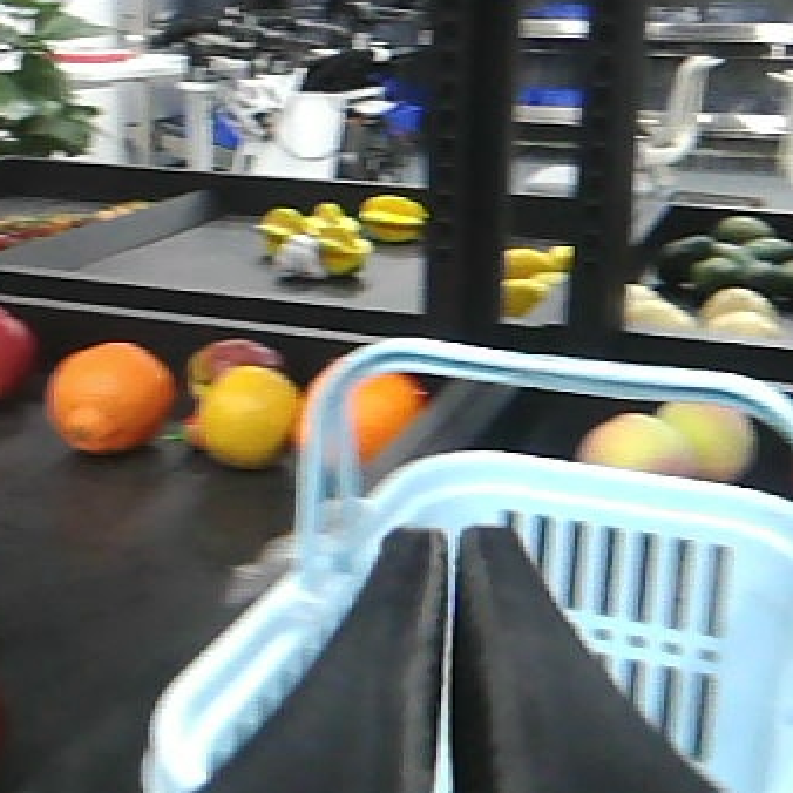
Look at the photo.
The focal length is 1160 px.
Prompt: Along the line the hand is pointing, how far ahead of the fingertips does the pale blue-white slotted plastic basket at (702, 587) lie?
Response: ~34.7 cm.

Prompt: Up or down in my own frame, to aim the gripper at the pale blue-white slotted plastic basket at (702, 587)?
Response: Down.

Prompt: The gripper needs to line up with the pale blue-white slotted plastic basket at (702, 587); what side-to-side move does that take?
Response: Right: 11.9 cm.

